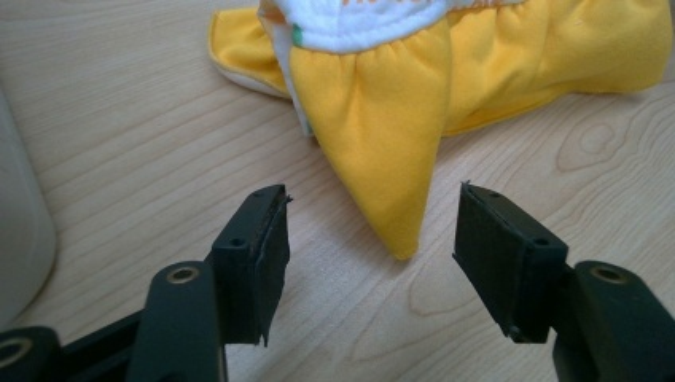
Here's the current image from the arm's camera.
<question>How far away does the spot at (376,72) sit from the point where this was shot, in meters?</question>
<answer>It's 0.111 meters away.</answer>
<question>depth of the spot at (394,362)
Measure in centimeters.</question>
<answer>Depth: 11.7 centimeters.</answer>
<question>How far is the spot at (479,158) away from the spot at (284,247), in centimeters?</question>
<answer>~10.7 centimeters</answer>
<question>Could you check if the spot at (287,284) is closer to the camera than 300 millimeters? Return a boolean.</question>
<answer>true</answer>
